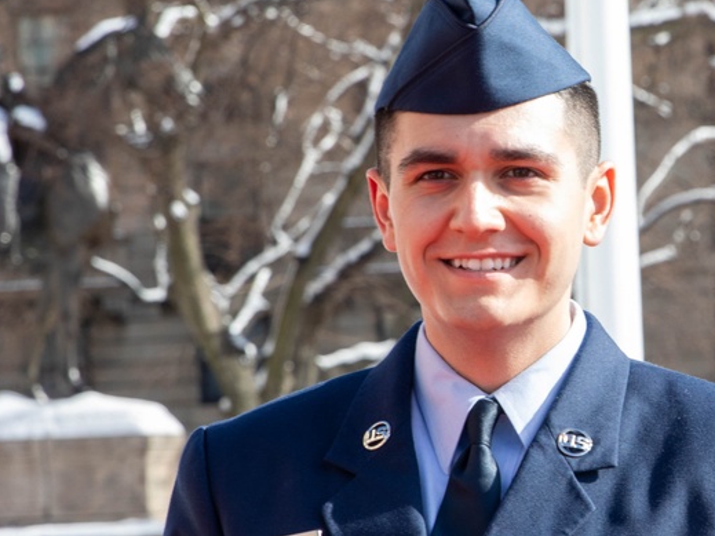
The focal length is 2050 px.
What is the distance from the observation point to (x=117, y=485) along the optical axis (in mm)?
17007

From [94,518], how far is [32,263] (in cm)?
272

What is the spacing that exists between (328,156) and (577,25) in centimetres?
2533

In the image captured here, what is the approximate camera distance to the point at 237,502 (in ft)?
8.73

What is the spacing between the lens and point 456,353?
103 inches

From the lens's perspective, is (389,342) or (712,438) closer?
(712,438)

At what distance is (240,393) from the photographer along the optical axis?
21047mm

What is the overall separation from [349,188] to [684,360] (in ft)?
56.2

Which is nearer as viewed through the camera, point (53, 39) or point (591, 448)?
point (591, 448)

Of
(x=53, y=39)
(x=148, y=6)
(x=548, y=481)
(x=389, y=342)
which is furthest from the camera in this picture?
(x=53, y=39)

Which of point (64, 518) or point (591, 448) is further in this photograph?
point (64, 518)

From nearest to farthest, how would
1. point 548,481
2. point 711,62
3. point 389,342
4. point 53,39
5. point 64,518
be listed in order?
1. point 548,481
2. point 64,518
3. point 711,62
4. point 389,342
5. point 53,39

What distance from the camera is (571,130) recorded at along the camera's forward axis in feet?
8.51

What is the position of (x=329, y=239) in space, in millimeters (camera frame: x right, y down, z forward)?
(-285, -298, 21183)

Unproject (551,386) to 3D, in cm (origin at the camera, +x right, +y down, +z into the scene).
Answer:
(25, 15, 265)

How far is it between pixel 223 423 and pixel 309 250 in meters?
18.6

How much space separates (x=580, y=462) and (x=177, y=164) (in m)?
18.9

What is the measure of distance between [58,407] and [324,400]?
48.2 ft

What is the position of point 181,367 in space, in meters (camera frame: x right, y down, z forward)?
(-3.59, 2.02, 41.66)

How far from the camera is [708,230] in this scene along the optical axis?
30587 millimetres

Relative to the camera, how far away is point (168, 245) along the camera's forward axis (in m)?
21.3

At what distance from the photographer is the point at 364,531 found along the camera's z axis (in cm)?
256

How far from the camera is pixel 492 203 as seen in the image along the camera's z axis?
253 centimetres
